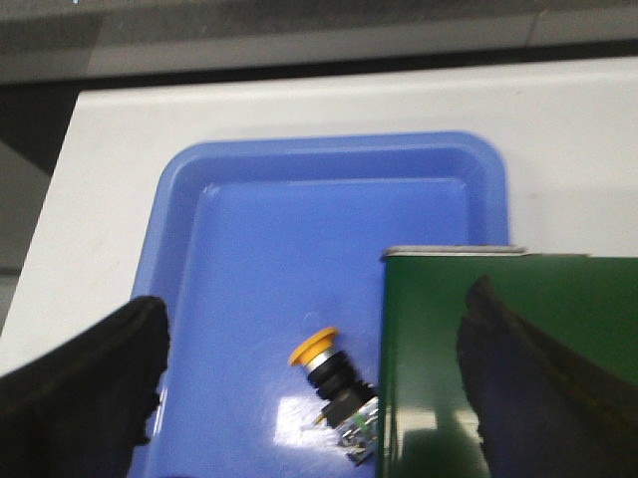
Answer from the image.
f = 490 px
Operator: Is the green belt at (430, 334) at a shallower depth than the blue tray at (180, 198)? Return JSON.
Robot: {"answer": true}
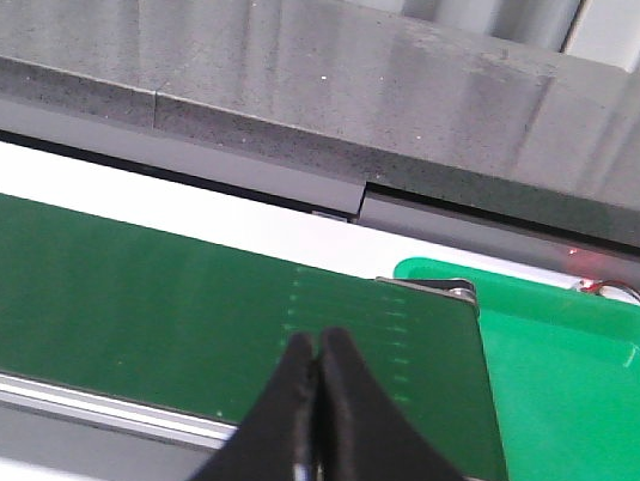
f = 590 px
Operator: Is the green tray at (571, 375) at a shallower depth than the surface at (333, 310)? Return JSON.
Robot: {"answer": false}
